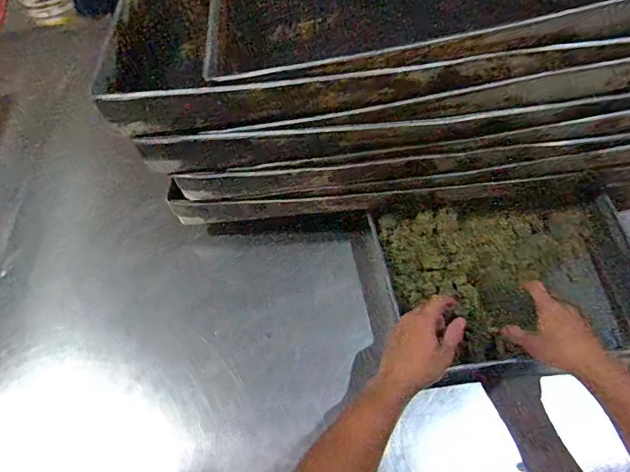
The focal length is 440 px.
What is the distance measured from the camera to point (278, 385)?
651mm

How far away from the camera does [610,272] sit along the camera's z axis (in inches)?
27.29

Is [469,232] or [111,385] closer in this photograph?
[111,385]

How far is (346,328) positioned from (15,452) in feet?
1.704

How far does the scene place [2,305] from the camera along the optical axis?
30.04 inches

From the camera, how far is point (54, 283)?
76.9cm

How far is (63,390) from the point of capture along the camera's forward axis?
2.184ft

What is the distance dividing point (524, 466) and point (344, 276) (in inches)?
14.40

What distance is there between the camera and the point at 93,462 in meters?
0.623

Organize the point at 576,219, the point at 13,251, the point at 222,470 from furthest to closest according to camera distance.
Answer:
the point at 13,251 → the point at 576,219 → the point at 222,470

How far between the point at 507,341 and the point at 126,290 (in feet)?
2.041

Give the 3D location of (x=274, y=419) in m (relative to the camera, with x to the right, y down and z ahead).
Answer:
(-0.059, 0.264, 0.630)

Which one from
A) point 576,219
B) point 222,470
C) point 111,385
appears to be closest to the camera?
point 222,470

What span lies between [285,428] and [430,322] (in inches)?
10.18

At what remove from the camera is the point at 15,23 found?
2241mm

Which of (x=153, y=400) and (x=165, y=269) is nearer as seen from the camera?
(x=153, y=400)

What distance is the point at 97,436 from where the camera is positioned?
0.638 meters

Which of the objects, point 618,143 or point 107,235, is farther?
point 107,235

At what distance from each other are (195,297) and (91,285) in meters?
0.188

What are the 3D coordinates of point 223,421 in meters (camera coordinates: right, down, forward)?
(-0.132, 0.268, 0.629)

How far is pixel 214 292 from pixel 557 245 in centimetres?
58.4

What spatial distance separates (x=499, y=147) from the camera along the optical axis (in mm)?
663

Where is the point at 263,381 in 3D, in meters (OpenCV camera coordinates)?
(-0.077, 0.218, 0.654)
